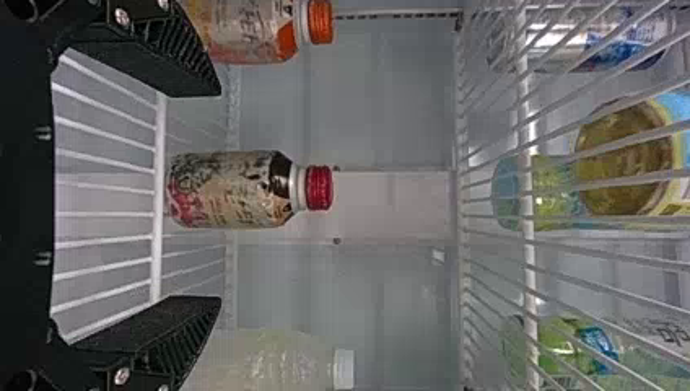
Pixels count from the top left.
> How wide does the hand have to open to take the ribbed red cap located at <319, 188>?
0.8 inches
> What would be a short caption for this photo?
Gripper reaching for a bottled drink
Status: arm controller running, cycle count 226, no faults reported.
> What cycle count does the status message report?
226 cycles
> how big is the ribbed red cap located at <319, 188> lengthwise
1.4 inches
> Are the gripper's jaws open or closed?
The gripper's jaws are open.
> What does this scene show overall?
A black gripper reaches in among white wire racks that look like the inside of a fridge. Several drink bottles appear sideways in the view, including one with a red cap between the gripper's jaws. More bottles can be seen through the wire rack on the right.
